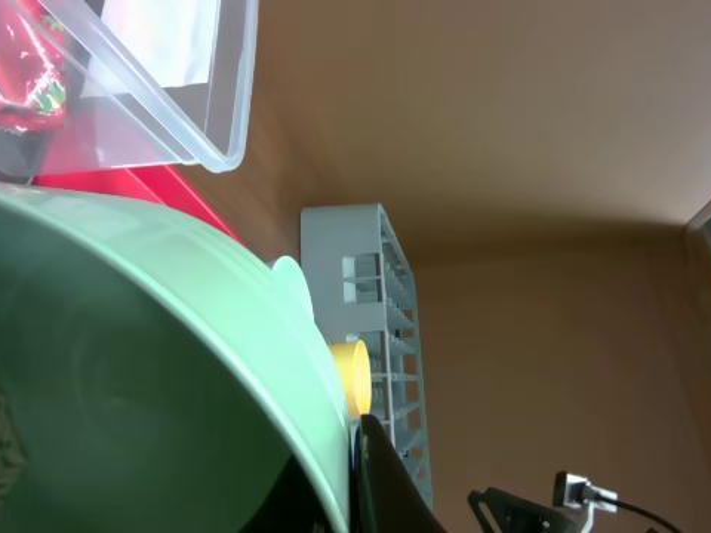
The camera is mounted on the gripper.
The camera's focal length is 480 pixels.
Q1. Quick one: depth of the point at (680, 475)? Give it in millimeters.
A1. 931mm

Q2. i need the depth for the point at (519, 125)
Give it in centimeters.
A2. 69.3cm

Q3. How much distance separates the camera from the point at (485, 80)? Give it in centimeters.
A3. 61.6cm

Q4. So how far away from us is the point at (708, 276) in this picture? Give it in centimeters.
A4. 100.3cm

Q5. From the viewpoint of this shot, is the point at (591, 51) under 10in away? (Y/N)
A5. N

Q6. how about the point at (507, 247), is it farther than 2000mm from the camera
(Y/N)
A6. N

